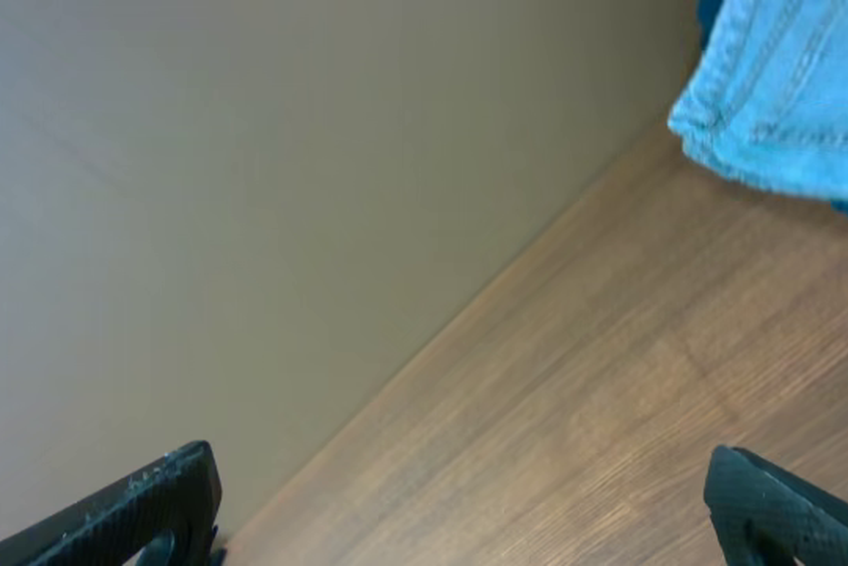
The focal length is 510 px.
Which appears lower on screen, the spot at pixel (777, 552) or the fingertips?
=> The spot at pixel (777, 552).
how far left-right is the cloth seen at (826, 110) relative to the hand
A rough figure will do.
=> Right 23 cm.
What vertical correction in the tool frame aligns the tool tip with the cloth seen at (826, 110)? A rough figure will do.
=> Up 4 cm.
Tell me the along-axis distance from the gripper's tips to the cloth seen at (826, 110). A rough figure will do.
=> 27 cm.
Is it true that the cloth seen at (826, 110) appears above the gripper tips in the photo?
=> Yes.
